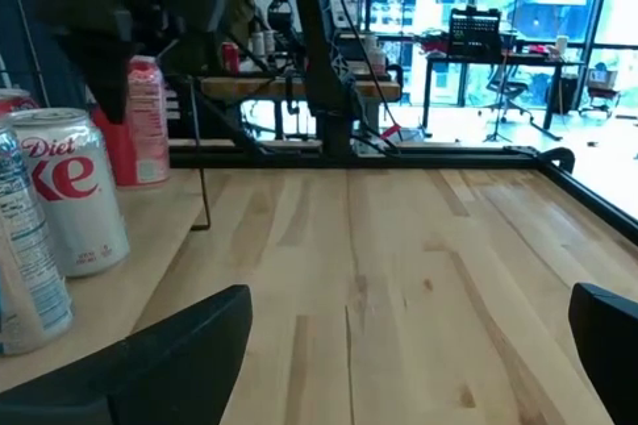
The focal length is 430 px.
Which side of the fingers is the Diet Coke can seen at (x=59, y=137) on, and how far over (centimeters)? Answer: 23 cm to the left, roughly.
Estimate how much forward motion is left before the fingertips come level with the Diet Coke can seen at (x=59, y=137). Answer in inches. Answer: Still 8 in.
